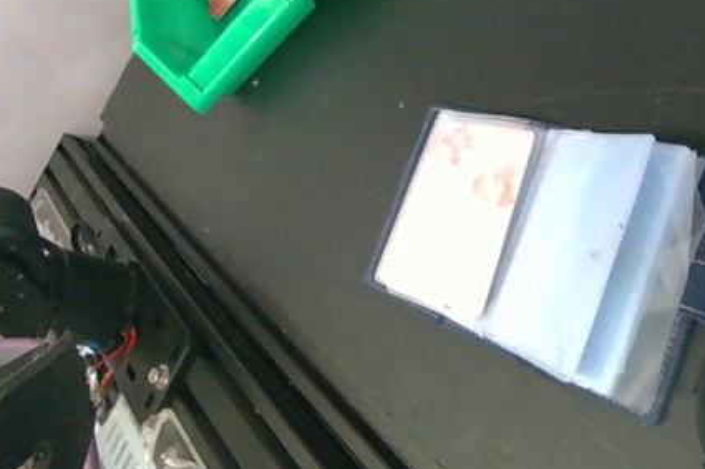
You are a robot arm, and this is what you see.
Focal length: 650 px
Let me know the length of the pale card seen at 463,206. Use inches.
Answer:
approx. 3.7 in
